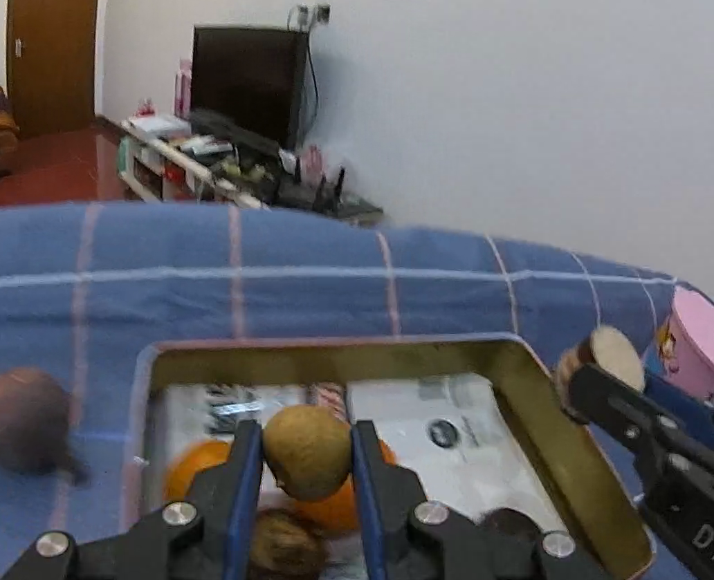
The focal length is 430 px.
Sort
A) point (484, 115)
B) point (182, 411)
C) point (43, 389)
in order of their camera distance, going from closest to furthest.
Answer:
1. point (43, 389)
2. point (182, 411)
3. point (484, 115)

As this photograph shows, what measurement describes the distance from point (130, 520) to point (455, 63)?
49.74 inches

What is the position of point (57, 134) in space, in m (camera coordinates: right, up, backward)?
(-2.825, 1.605, -3.150)

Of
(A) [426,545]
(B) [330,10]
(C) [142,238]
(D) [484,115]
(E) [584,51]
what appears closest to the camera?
(A) [426,545]

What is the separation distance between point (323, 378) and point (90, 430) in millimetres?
122

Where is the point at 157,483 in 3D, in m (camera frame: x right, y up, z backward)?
(-0.085, -0.083, -0.155)

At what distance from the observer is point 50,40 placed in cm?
260.3

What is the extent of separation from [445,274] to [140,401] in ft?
0.634

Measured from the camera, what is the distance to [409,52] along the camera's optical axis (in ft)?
3.793

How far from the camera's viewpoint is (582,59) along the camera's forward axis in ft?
2.705

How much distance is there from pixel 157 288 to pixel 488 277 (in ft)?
0.679

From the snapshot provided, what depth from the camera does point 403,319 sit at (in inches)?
9.83

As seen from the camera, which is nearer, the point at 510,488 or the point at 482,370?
the point at 510,488

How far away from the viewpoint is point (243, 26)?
4.540 feet

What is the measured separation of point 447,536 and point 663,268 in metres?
1.059

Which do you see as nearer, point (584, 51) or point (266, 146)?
point (584, 51)

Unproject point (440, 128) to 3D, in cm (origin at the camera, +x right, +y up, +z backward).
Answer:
(25.4, 47.8, -117.4)

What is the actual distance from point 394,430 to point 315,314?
0.077 m

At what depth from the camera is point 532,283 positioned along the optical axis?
286mm

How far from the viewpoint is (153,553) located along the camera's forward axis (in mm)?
58

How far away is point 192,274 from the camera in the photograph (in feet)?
0.718

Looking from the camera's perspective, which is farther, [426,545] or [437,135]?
[437,135]

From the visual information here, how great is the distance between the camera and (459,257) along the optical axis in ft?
0.910
